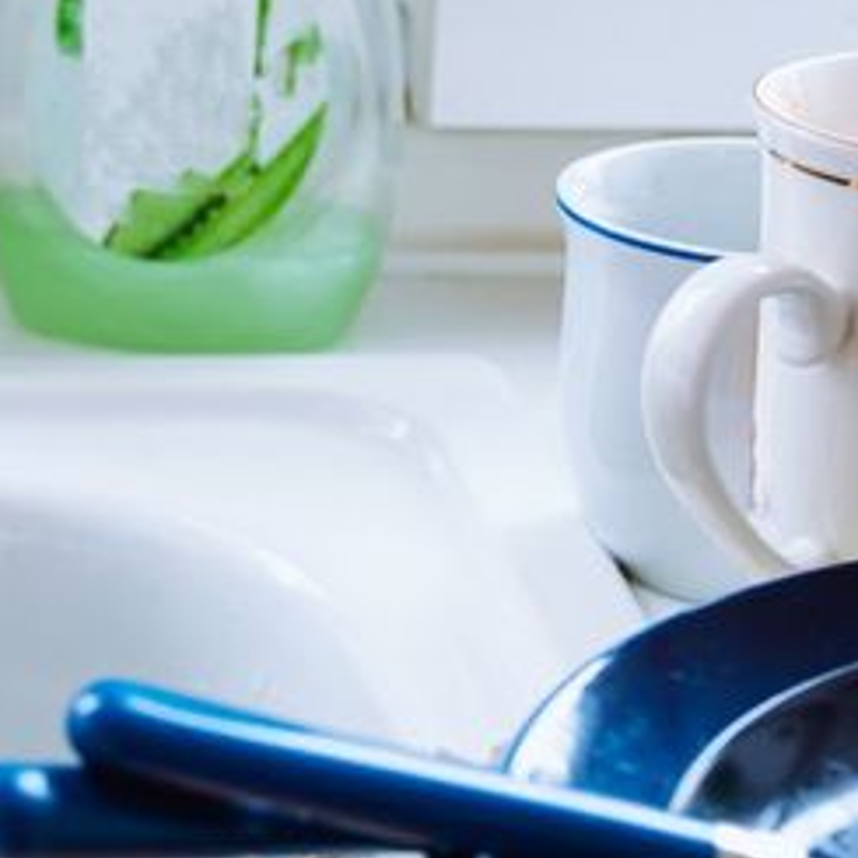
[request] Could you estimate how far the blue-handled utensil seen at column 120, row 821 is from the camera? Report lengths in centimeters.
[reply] 73.8
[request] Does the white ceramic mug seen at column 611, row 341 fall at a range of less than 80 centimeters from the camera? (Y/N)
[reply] N
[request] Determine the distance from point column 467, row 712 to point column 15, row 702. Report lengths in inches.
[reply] 7.0
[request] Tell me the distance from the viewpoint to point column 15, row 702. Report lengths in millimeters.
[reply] 1133
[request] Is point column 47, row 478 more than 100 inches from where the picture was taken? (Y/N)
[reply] N
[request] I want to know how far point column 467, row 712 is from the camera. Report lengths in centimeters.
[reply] 97.8
